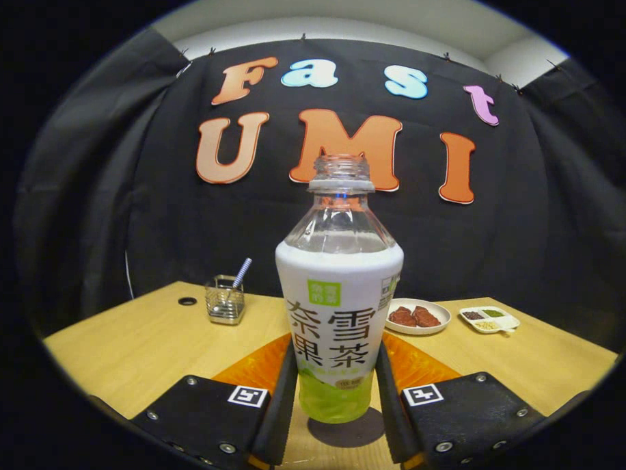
Query: At what distance from the camera does the spot at 346,85 appear? I need it in inches.
Result: 25.3 in.
Query: Which sits further from the lens, the spot at 419,391 or the small divided dish seen at 489,319?
Result: The small divided dish seen at 489,319.
Query: I want to know how far the spot at 301,295 is from the camera. I need it in inches.
Result: 3.6 in.
Query: I'd like the distance from the camera to the spot at 449,295. I need it in inches.
Result: 24.7 in.
